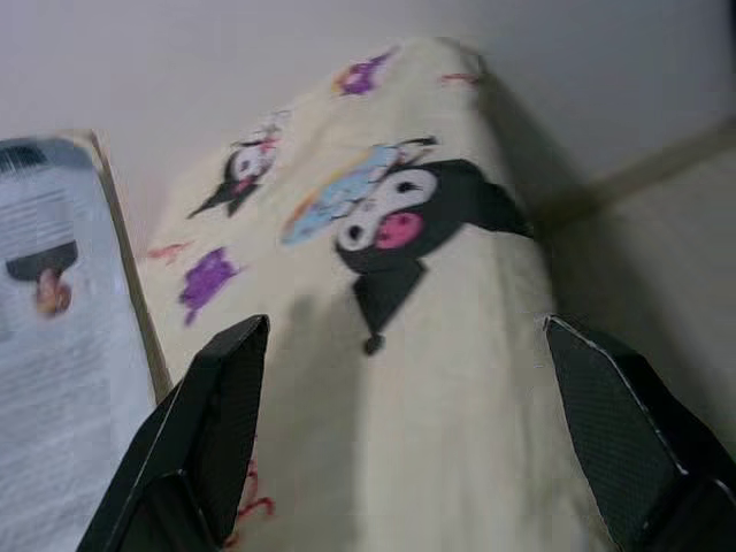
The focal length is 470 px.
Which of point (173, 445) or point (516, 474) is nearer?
point (173, 445)

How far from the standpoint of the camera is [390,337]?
1.028 ft

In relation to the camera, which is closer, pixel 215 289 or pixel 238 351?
pixel 238 351

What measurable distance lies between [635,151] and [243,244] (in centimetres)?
74.1

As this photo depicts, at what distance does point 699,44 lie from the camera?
2.571 ft

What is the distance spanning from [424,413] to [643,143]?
2.743ft

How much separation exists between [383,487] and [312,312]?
0.578 feet

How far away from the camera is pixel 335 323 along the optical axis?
361 millimetres

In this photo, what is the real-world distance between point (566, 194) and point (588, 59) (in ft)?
0.827

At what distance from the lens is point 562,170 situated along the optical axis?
2.977 feet

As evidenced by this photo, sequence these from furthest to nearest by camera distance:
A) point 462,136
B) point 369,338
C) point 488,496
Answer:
point 462,136
point 369,338
point 488,496

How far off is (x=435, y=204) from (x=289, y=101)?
541 millimetres

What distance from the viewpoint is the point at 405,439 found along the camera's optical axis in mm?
252

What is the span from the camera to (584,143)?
872 millimetres

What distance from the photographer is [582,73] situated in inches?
31.84

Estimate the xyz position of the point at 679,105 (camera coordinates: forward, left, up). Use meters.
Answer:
(0.828, -0.546, 0.291)

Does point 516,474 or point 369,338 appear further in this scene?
point 369,338

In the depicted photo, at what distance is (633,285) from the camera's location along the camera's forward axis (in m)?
0.830

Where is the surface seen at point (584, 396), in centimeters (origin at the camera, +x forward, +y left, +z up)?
(9.3, -4.3, -2.5)

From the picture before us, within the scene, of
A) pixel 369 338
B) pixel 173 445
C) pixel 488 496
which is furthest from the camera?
pixel 369 338

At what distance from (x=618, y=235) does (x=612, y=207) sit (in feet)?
0.248

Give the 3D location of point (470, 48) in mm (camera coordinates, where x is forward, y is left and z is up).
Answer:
(790, -172, 373)

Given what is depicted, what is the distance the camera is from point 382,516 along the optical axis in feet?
0.753
